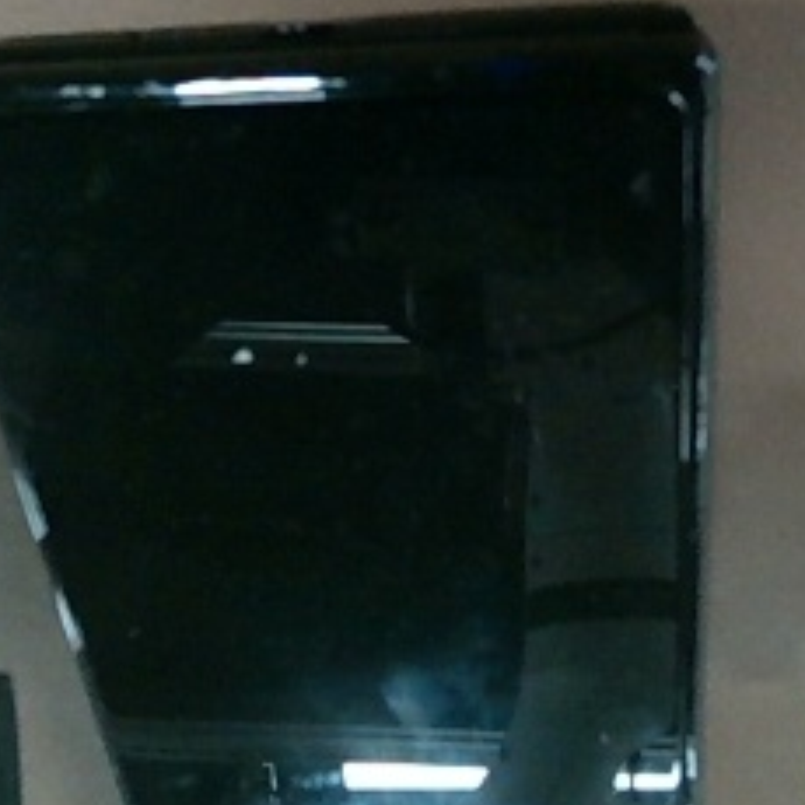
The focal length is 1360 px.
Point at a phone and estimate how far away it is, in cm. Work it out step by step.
Position in the image: (355, 537)
Opposite edges: (29, 530), (701, 530)
Size in the image = 701 - 29 = 672 px
Actual size ≈ 7.0 cm
Depth = focal length × actual size / size in the image = 1360 × 7.0 / 672 = 14.2 cm
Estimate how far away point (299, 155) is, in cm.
11.9
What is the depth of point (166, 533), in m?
0.141
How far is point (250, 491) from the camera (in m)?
0.138
